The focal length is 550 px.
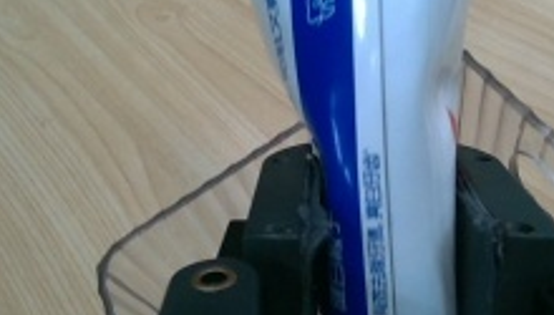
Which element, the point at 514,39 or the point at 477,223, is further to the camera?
the point at 514,39

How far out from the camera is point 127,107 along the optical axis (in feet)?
0.976

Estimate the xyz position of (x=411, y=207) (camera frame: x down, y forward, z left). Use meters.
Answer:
(0.007, 0.079, -0.020)

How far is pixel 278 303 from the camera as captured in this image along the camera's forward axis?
0.076 meters

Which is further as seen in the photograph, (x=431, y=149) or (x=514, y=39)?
(x=514, y=39)

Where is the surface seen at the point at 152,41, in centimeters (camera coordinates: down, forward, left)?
(-6.7, 32.4, 7.1)

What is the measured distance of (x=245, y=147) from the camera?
0.262 m

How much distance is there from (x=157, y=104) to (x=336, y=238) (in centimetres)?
22.6

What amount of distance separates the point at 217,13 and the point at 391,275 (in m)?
0.270

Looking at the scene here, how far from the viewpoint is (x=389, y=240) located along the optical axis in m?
0.079

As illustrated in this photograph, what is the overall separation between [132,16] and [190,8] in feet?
0.123

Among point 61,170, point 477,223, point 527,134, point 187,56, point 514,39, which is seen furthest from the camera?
point 187,56

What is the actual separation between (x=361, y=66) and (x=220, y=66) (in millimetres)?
228

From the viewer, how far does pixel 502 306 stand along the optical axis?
0.072 m

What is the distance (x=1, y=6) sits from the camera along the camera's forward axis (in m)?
0.383

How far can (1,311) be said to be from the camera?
0.804ft

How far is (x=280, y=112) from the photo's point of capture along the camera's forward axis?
27.0 cm

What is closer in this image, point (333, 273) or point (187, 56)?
point (333, 273)

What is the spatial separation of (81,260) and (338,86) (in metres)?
0.202

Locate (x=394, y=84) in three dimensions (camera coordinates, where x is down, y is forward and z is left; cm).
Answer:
(-1.0, 7.7, -1.7)

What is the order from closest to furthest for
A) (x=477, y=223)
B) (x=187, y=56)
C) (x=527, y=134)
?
(x=477, y=223) < (x=527, y=134) < (x=187, y=56)

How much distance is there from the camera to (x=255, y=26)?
0.310 m
